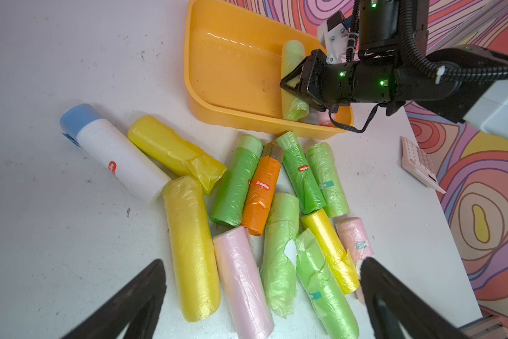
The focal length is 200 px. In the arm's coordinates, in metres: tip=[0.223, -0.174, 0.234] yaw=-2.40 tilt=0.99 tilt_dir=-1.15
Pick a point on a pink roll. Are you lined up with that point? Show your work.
Pink roll: pixel (239, 271)
Where the gripper would land if lowered vertically: (196, 265)
Gap right in the image ≈ 0.056 m
Gap up in the image ≈ -0.009 m
Image right, in the arm's axes = (cos(yaw), sin(yaw)) = (cos(-2.40), sin(-2.40)) = (-0.737, -0.675)
Image up, in the arm's axes = (-sin(yaw), cos(yaw)) = (0.675, -0.737)
Move = gap right × image right + gap up × image up = 0.056 × (-0.737, -0.675) + (-0.009) × (0.675, -0.737) = (-0.047, -0.031) m
Goal = tip + move = (0.223, -0.174) + (-0.047, -0.031) = (0.176, -0.205) m
Length of the move = √((-0.047)² + (-0.031)²) = 0.056 m
Lined up (within 0.02 m)? 0.056 ≥ 0.02, so no
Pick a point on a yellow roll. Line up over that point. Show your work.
Yellow roll: pixel (195, 271)
Where the gripper would land if lowered vertically: (196, 265)
Gap right in the image ≈ 0.001 m
Gap up in the image ≈ -0.008 m
Image right, in the arm's axes = (cos(yaw), sin(yaw)) = (cos(-2.40), sin(-2.40)) = (-0.737, -0.675)
Image up, in the arm's axes = (-sin(yaw), cos(yaw)) = (0.675, -0.737)
Move = gap right × image right + gap up × image up = 0.001 × (-0.737, -0.675) + (-0.008) × (0.675, -0.737) = (-0.006, 0.005) m
Goal = tip + move = (0.223, -0.174) + (-0.006, 0.005) = (0.217, -0.169) m
Length of the move = √((-0.006)² + 0.005²) = 0.008 m
Lined up to begin with (within 0.02 m)? 0.008 < 0.02, so yes
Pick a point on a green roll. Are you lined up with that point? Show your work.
Green roll: pixel (331, 306)
Where the gripper would land if lowered vertically: (196, 265)
Gap right in the image ≈ 0.201 m
Gap up in the image ≈ -0.053 m
Image right, in the arm's axes = (cos(yaw), sin(yaw)) = (cos(-2.40), sin(-2.40)) = (-0.737, -0.675)
Image up, in the arm's axes = (-sin(yaw), cos(yaw)) = (0.675, -0.737)
Move = gap right × image right + gap up × image up = 0.201 × (-0.737, -0.675) + (-0.053) × (0.675, -0.737) = (-0.184, -0.097) m
Goal = tip + move = (0.223, -0.174) + (-0.184, -0.097) = (0.039, -0.271) m
Length of the move = √((-0.184)² + (-0.097)²) = 0.208 m
Lined up (within 0.02 m)? 0.208 ≥ 0.02, so no
